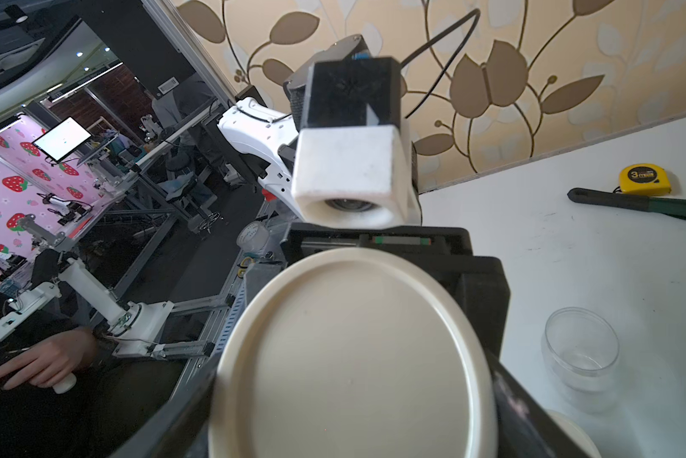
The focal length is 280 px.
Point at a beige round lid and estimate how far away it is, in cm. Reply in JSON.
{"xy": [381, 385], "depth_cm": 9.0}
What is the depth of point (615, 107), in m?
0.601
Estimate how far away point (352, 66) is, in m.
0.104
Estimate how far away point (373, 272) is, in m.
0.104
